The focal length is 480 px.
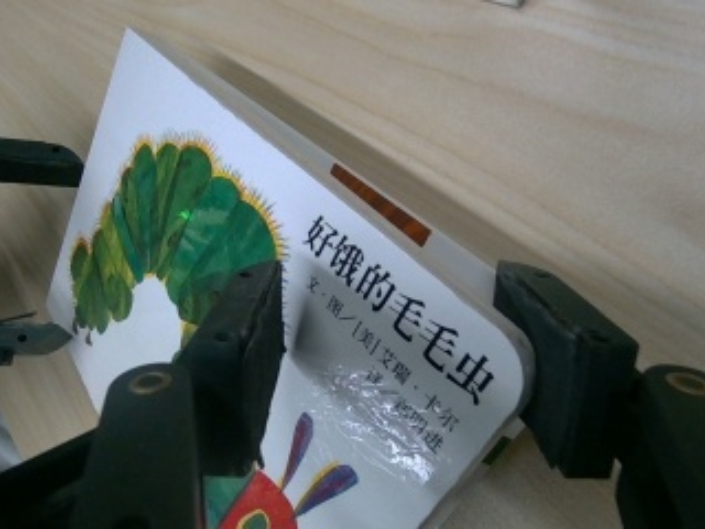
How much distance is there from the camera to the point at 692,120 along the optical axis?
0.11 metres

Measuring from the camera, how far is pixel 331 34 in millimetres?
169

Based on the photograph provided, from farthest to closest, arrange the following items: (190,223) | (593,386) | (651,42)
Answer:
(190,223)
(651,42)
(593,386)

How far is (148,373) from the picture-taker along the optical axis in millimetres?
68

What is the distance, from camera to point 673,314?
0.354 feet

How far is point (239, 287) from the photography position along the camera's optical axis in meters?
0.09

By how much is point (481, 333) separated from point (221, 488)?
83 millimetres

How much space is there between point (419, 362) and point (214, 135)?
0.284 ft

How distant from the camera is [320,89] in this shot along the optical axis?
6.61 inches

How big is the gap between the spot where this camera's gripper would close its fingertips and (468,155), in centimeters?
5.2

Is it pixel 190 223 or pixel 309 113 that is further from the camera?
pixel 309 113

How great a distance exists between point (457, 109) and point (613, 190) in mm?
49

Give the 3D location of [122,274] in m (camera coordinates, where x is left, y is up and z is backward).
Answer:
(0.083, -0.004, -0.171)

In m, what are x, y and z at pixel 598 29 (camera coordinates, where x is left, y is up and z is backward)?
(-0.064, 0.061, -0.124)

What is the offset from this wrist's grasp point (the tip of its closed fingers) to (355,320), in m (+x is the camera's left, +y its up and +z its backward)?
(0.006, -0.005, 0.019)

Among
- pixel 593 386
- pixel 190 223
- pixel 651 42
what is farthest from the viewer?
pixel 190 223

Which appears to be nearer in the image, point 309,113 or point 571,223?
point 571,223

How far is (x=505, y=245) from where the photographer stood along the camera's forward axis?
0.13 metres

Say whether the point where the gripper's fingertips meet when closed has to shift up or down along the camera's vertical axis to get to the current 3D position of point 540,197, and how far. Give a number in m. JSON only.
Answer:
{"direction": "up", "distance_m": 0.024}

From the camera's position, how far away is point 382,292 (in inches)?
3.56

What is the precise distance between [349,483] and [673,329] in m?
0.08

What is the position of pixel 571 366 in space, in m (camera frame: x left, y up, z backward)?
(-0.032, -0.015, -0.069)

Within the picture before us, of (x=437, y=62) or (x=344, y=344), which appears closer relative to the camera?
(x=344, y=344)

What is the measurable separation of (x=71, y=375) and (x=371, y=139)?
17.9 centimetres

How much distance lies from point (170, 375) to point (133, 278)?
0.366ft

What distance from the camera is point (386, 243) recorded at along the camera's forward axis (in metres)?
0.09

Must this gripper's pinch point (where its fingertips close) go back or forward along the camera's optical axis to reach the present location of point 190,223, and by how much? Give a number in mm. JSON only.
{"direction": "forward", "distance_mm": 29}
